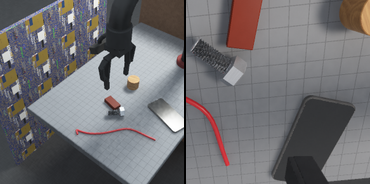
Seen from the camera, the bolt at column 220, row 62 lies at a depth of 0.231 m.
With pixel column 305, row 0 set to zero depth, the phone at column 314, row 131 sits at 0.074 m.
The distance separating the bolt at column 220, row 62 and the phone at column 314, row 131 is roughly 0.169 m.
Seen from the camera, pixel column 187, row 162 lies further off than the block at column 243, row 18 by about 0.082 m.
In this image, the depth of pixel column 338, row 87 is roughly 0.314 m.
